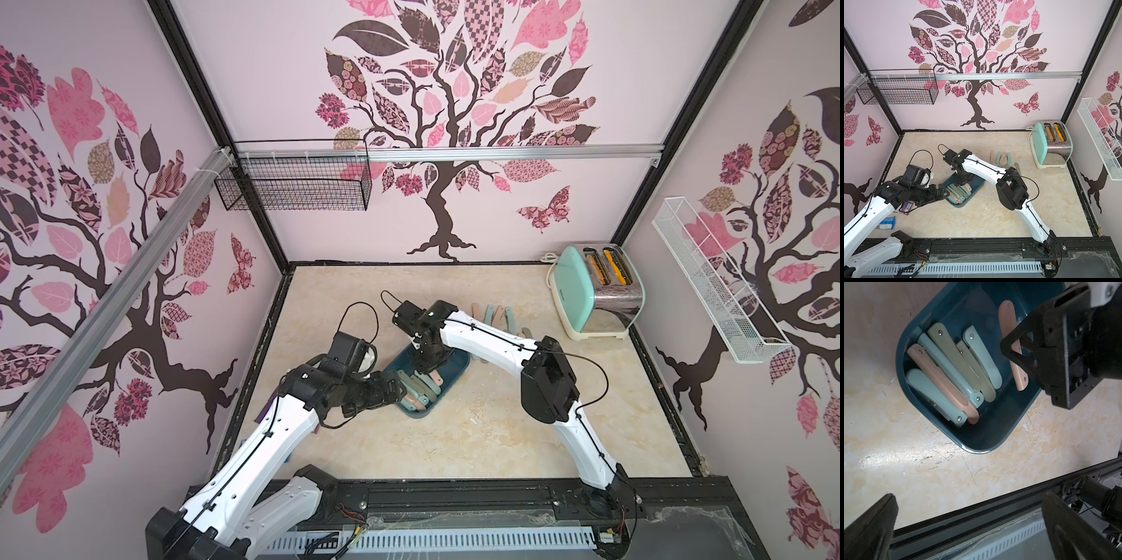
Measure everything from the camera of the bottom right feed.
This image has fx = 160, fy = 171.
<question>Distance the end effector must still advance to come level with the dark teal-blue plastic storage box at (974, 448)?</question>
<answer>9.0 centimeters</answer>
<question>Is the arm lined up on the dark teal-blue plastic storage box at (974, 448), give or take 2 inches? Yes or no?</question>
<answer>Yes</answer>
